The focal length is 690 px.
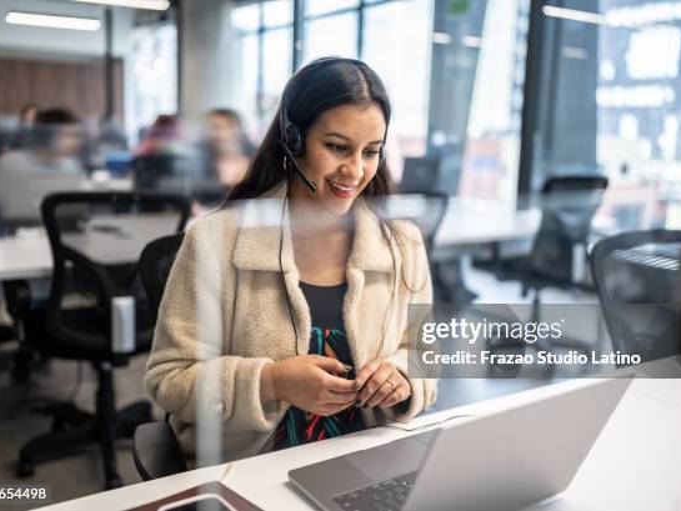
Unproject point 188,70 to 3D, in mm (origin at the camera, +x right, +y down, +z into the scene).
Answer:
(-467, -567, 2120)

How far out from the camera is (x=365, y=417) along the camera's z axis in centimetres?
109

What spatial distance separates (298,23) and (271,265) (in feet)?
1.30

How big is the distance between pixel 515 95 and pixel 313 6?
321 cm

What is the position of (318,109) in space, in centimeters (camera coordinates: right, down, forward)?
(-3, -22, 105)

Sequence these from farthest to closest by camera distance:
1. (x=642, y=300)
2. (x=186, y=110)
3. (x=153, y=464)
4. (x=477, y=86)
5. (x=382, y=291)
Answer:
(x=477, y=86)
(x=186, y=110)
(x=642, y=300)
(x=382, y=291)
(x=153, y=464)

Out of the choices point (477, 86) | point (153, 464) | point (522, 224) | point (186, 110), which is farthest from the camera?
point (477, 86)

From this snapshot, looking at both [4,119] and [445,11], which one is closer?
[4,119]

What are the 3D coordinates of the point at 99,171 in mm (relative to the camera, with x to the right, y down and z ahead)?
(-1104, -383, 3167)

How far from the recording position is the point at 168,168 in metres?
3.08

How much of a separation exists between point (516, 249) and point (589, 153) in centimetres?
131

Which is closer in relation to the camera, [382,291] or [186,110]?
[382,291]

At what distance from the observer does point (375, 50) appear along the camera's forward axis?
132cm

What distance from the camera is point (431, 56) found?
121 inches

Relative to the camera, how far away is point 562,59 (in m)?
3.81

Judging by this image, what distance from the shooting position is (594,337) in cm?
117

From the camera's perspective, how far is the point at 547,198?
10.7ft

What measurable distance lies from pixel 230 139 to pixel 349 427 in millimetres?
1368

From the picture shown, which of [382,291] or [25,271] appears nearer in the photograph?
[382,291]

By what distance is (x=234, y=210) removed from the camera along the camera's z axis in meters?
1.14

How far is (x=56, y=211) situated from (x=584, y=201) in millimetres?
2227

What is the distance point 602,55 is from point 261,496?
3.48m

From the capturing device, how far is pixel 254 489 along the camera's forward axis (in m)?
0.85
